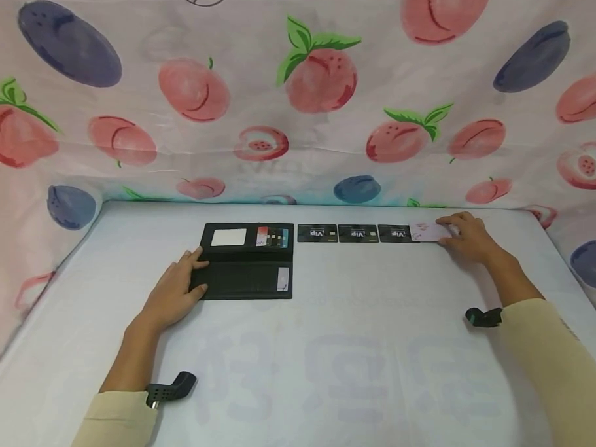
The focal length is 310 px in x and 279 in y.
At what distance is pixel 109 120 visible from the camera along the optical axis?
0.507 meters

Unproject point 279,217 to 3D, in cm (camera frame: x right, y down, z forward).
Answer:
(-4.0, -1.4, 70.7)

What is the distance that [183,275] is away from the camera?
1.811ft

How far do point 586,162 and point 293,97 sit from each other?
1.756 feet

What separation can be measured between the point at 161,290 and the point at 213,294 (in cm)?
8.6

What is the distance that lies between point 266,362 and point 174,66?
0.488 meters

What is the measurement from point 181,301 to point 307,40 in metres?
0.456

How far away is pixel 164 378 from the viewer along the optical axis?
476 millimetres

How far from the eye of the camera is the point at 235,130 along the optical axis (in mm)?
520

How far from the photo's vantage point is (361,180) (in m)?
0.638

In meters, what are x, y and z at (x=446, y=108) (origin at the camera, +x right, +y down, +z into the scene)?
(0.227, -0.194, 0.465)

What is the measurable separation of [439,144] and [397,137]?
93mm

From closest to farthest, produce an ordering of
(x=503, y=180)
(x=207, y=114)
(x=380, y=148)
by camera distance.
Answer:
(x=207, y=114)
(x=380, y=148)
(x=503, y=180)

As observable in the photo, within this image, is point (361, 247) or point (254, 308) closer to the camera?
point (254, 308)

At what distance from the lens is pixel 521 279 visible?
0.471m

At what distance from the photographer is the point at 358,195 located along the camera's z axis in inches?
26.90

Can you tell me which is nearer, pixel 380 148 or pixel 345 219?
pixel 380 148

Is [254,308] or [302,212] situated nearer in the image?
[254,308]

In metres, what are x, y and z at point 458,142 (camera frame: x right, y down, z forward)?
(0.293, -0.164, 0.552)

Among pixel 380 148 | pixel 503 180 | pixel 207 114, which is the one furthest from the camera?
pixel 503 180

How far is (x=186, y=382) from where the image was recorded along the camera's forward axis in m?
0.457

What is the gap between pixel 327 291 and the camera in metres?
0.578

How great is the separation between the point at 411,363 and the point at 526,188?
1.569 ft
